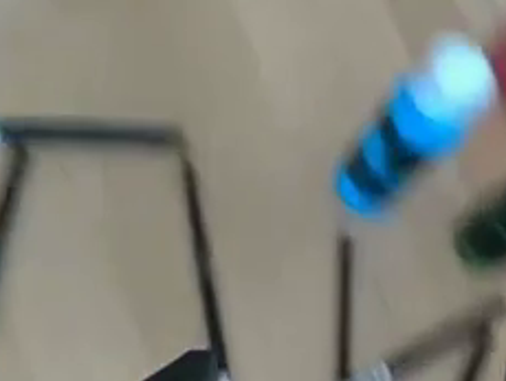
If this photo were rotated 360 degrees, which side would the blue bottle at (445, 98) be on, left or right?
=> right
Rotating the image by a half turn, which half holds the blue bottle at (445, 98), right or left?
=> left
